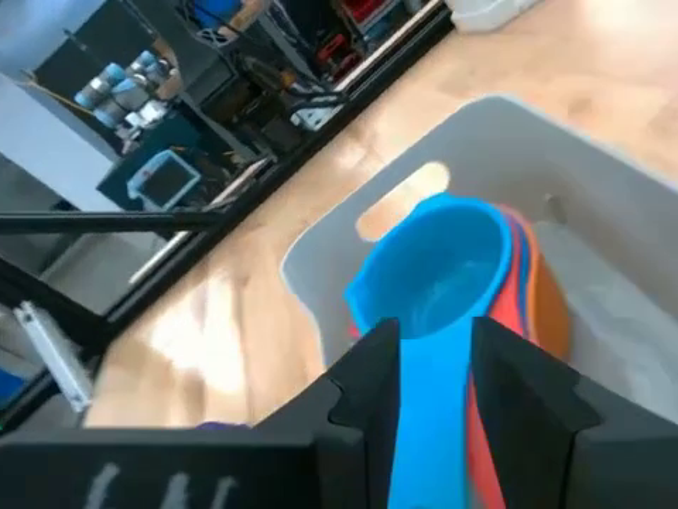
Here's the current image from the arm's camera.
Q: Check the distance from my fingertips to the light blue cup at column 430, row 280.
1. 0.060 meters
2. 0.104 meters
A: 2
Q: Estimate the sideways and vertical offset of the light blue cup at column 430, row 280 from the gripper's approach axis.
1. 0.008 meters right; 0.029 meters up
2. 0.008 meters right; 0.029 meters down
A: 2
